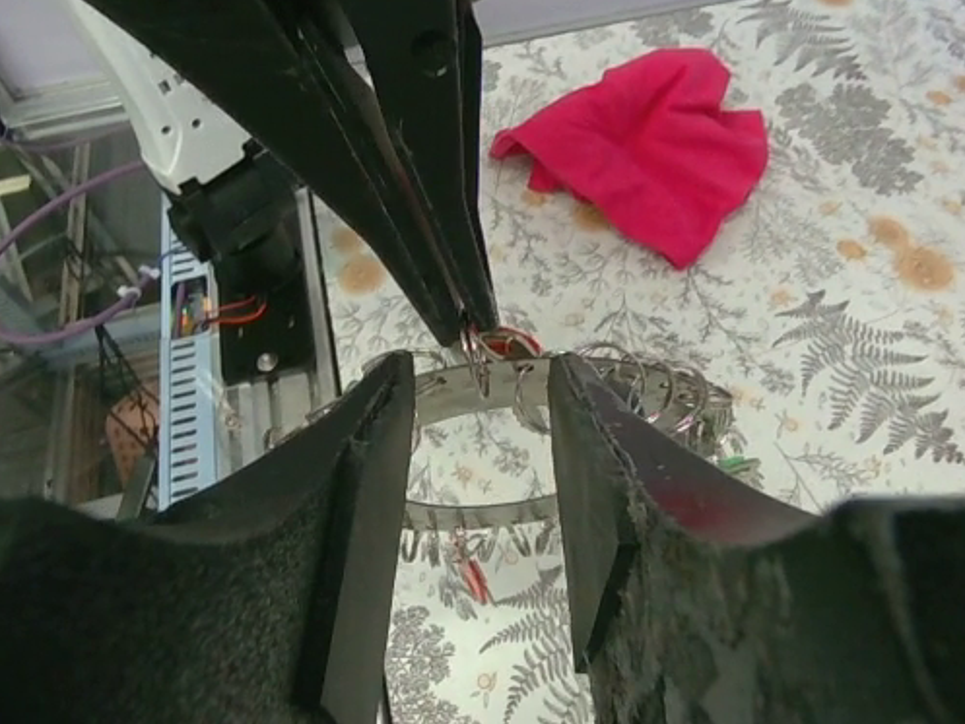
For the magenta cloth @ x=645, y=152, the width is 6.4 inches.
